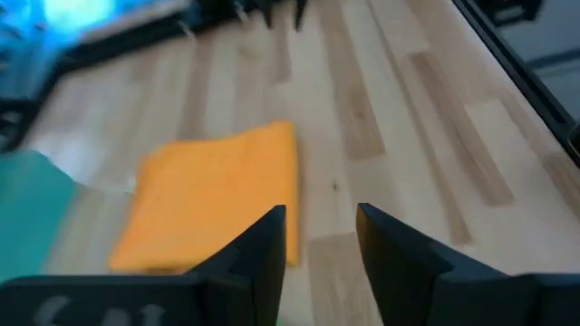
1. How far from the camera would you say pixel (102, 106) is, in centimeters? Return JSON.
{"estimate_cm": 50.3}
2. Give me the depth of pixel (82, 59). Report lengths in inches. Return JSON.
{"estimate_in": 23.4}
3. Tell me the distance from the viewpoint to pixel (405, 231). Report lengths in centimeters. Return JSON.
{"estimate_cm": 8.0}
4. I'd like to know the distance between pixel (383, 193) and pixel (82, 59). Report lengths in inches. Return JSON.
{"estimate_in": 25.8}
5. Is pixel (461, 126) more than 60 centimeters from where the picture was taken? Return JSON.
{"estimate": false}
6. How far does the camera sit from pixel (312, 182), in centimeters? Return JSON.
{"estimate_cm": 30.4}
